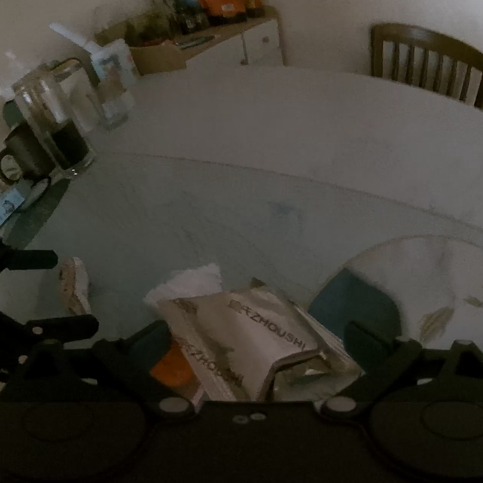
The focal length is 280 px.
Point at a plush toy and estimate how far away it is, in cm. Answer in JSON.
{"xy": [74, 286], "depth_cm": 19.2}
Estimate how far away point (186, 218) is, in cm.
25.9
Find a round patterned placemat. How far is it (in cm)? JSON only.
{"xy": [455, 286], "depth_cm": 18.3}
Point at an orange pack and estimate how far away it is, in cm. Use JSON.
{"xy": [172, 368], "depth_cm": 15.4}
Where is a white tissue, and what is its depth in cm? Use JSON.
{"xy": [188, 283], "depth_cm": 19.5}
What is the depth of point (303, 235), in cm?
23.0
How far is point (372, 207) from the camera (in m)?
0.235
